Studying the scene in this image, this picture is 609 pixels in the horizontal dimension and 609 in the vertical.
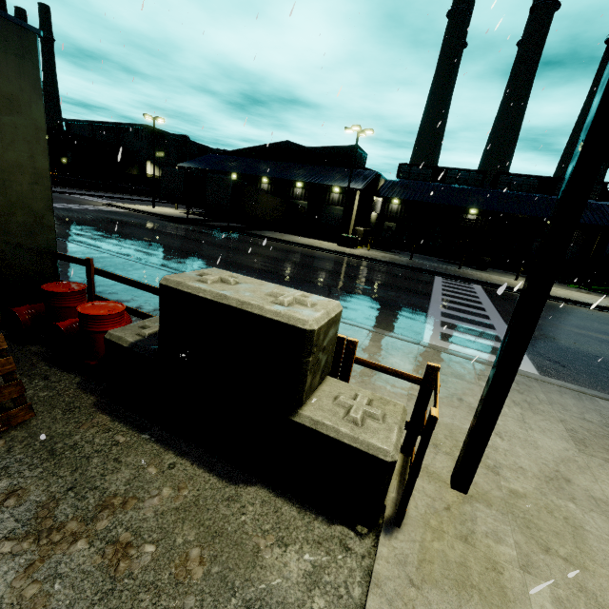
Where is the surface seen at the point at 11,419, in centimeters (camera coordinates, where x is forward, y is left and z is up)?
(352, 338, -133)

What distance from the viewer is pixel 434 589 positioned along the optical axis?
2.53 m

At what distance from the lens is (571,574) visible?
6.15 feet

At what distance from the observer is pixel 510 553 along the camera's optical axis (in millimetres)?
2920

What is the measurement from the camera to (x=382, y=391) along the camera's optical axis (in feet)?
17.5

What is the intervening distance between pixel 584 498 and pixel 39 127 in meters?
9.97

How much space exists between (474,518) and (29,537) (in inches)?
164

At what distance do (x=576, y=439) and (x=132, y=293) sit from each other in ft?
31.9

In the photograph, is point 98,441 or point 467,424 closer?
point 98,441

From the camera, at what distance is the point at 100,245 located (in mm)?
14250

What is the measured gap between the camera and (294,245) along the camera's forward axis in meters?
25.1

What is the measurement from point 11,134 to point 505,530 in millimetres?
8919

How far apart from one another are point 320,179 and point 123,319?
1228 inches

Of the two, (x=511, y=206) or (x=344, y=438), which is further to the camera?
(x=511, y=206)

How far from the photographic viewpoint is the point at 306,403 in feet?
10.8

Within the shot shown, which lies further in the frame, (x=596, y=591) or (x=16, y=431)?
(x=16, y=431)

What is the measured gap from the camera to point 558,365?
8.53 meters

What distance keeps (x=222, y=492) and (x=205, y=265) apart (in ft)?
37.6

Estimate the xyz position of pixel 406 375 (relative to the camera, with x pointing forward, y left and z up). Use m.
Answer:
(3.79, -1.27, -0.88)

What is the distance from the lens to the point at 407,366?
21.0 ft

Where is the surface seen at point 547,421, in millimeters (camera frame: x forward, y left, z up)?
(5242, -4186, -2007)

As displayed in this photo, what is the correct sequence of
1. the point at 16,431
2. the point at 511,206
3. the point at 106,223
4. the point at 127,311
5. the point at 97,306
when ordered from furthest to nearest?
the point at 511,206
the point at 106,223
the point at 127,311
the point at 97,306
the point at 16,431

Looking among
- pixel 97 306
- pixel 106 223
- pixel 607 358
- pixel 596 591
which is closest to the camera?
pixel 596 591
